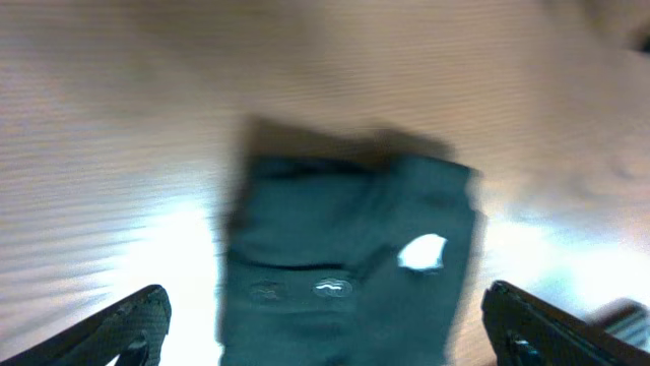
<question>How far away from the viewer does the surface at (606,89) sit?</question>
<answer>The camera sees the surface at (606,89) at a depth of 37 cm.</answer>
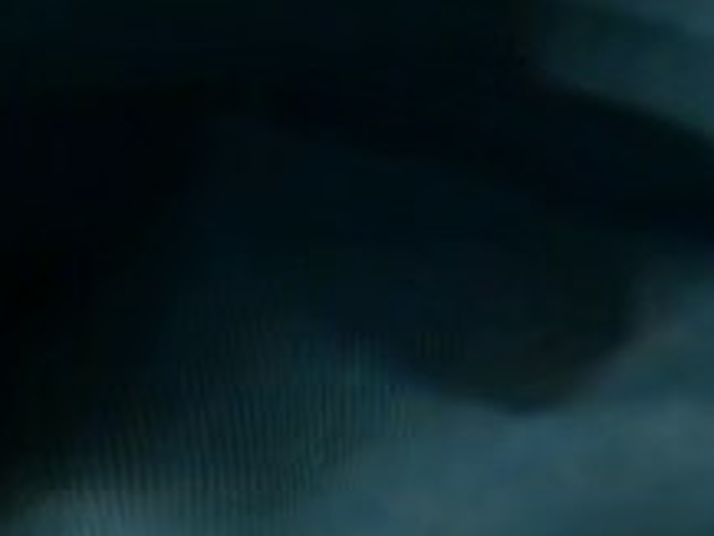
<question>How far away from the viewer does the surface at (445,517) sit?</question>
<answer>The camera sees the surface at (445,517) at a depth of 13 cm.</answer>
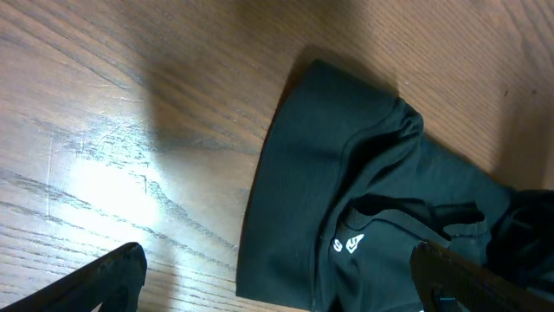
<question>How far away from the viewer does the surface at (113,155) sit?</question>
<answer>The camera sees the surface at (113,155) at a depth of 17 cm.</answer>
